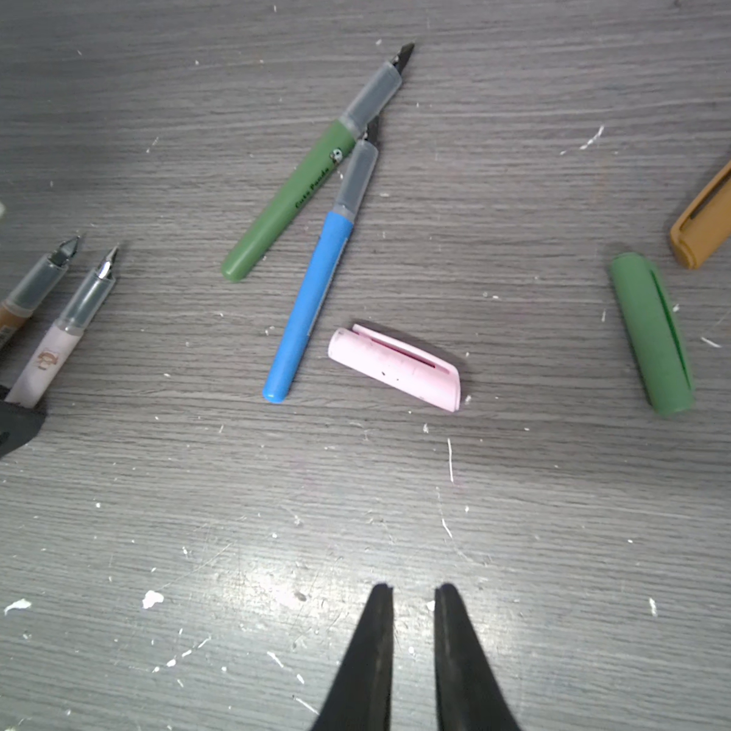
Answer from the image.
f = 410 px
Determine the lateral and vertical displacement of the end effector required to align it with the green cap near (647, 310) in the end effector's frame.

To center the green cap near (647, 310) on the tool axis, the gripper moves 8.3 centimeters right and 3.8 centimeters up.

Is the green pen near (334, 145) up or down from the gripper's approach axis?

To aim directly at the green pen near (334, 145), the end effector must shift, in its own frame, up.

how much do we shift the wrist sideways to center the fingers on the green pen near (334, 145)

The lateral shift required before the jaws line up with the green pen near (334, 145) is 3.9 centimeters left.

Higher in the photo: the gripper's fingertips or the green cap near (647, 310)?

In the photo, the green cap near (647, 310) appears higher than the gripper's fingertips.

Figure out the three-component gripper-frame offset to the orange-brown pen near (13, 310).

Seen from the gripper's frame, the fingertips reach the orange-brown pen near (13, 310) by moving 20.1 centimeters left, 2.2 centimeters up and 12.7 centimeters forward.

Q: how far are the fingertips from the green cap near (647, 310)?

The separation between the fingertips and the green cap near (647, 310) measures 12.4 centimeters.

